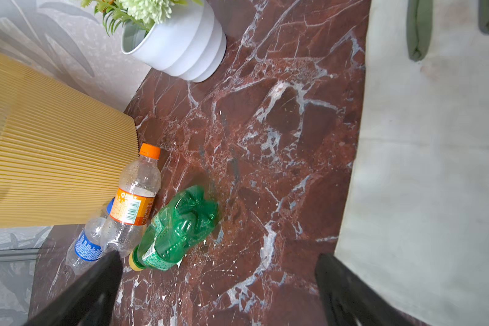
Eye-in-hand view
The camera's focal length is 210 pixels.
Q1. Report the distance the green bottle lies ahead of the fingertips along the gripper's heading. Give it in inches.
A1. The green bottle lies ahead of the gripper tips, along the gripper axis, by 3.8 inches.

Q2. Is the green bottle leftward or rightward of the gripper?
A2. The green bottle is positioned to the gripper's left.

